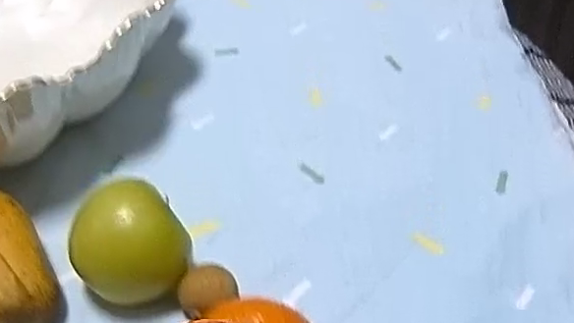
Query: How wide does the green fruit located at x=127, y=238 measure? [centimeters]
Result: 4.3
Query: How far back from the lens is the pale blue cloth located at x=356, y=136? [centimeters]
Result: 30.2
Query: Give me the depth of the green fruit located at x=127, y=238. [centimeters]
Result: 21.8
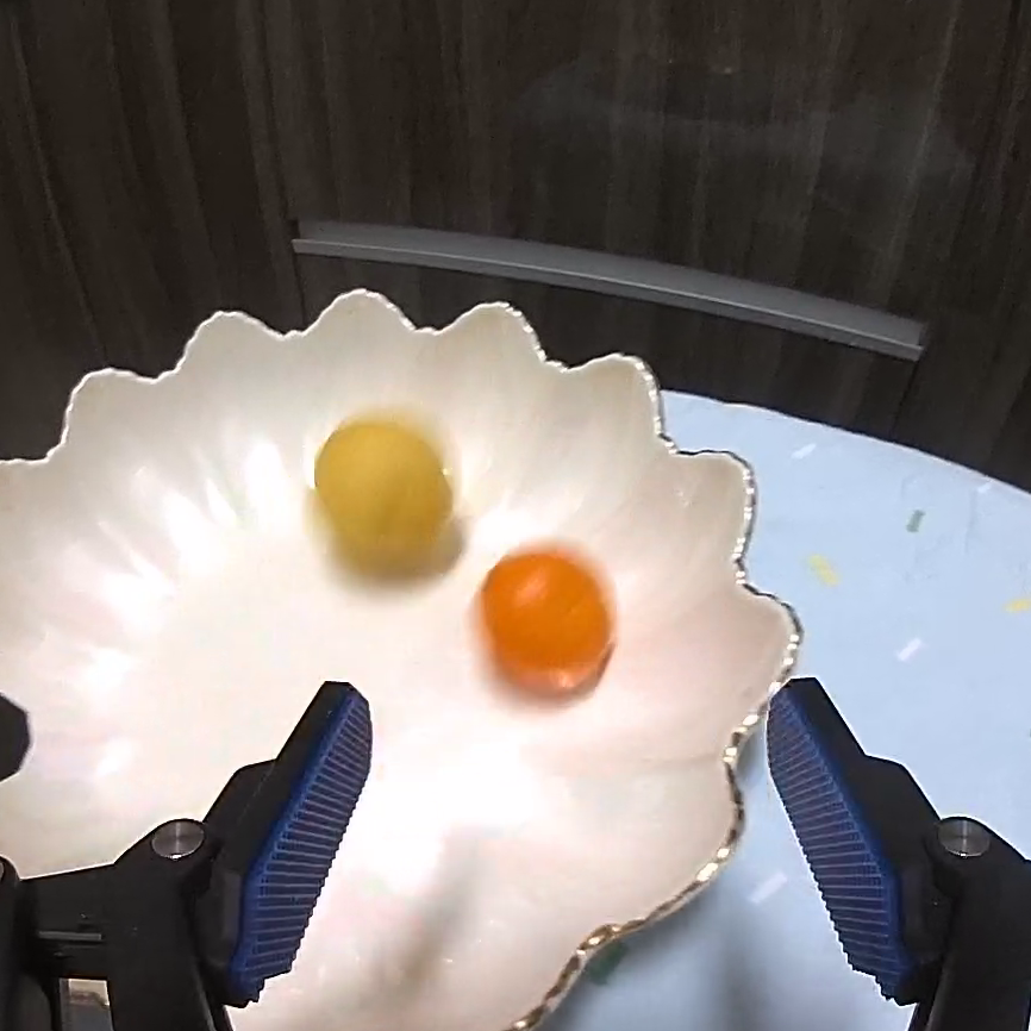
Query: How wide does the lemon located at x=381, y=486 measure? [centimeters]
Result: 4.8
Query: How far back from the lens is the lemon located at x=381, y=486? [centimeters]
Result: 24.0
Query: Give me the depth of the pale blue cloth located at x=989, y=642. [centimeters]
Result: 26.0
